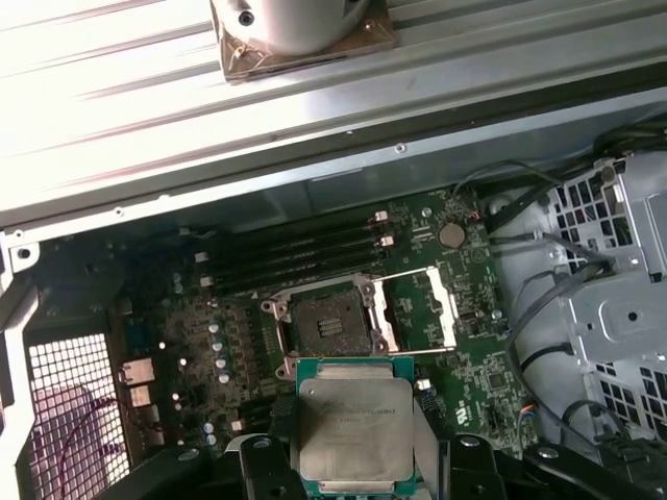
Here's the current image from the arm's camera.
**Question:** How far are point (75, 225) and point (302, 110) from each other in millimeters? No need to be exact. Leave out the unit.
**Answer:** 234

**Question:** So how far away from us is point (100, 435) in this picture in millimeters? No need to be exact. Leave out the unit.
**Answer:** 274

**Question:** Is the metal drive cage at pixel (615, 313) or the cpu cover at pixel (426, 308) the nearer one?
**Answer:** metal drive cage

**Question:** Out of point (406, 195) and point (661, 136), which is closer in?
**Answer:** point (661, 136)

**Question:** What's the distance from my viewpoint to point (342, 346) in millimeters? No need to be exact. Leave out the unit.
**Answer:** 333

**Question:** How far away does point (318, 350) sit from the point where this was shot in millimeters? No need to be exact. Leave out the unit.
**Answer:** 333

